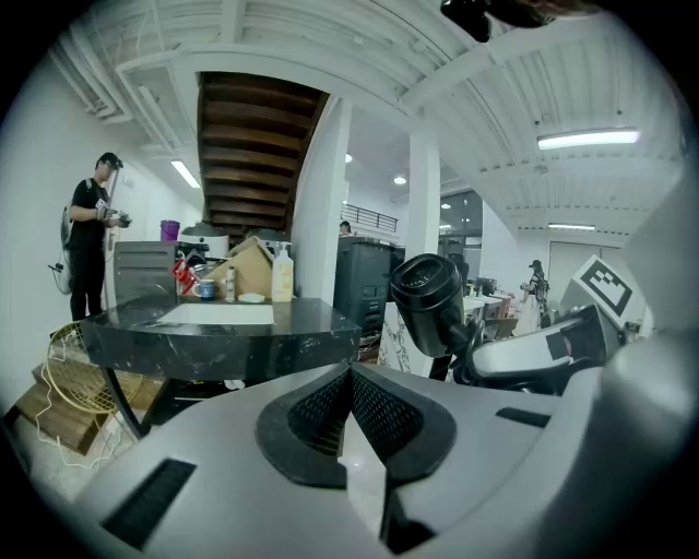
Q1. Of the point at (264,157) and the point at (488,357), which sits deeper in the scene?
A1. The point at (264,157).

Q2. In this photo, does the point at (427,158) lie less than 0.6 metres from the point the shot was taken from?
A2. No.

Q3. What's the camera's distance to the point at (336,237)?
A3. Approx. 1.24 metres.

Q4. What's the straight distance from the point at (336,237) over to the point at (427,158)?
A4. Approx. 1.25 metres.

Q5. Give the depth of the point at (481,236) relative to the camera.
A5. Approx. 4.17 metres.

Q6. Estimate, in the real 3D scene, the distance from the point at (481,236) to the point at (488,357).
A6. Approx. 5.84 metres.

Q7. Length of the straight line joining the point at (264,157) and the point at (281,300)?
A7. Approx. 1.95 metres.

